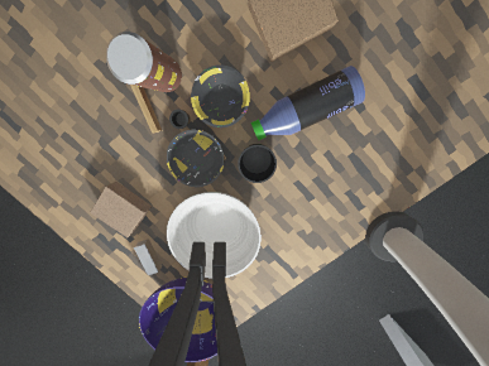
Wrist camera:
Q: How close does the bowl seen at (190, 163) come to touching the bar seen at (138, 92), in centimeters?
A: 2.8
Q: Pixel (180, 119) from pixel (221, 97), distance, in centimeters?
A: 7.8
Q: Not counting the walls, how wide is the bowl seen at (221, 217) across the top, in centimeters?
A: 14.9
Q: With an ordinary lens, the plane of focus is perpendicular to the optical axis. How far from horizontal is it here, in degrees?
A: 15
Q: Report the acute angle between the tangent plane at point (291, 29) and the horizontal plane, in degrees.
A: 0
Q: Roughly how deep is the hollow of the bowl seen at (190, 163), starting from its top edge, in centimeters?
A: 2.7
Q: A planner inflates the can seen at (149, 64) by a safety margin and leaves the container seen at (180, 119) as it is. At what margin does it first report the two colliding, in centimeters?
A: 2.9
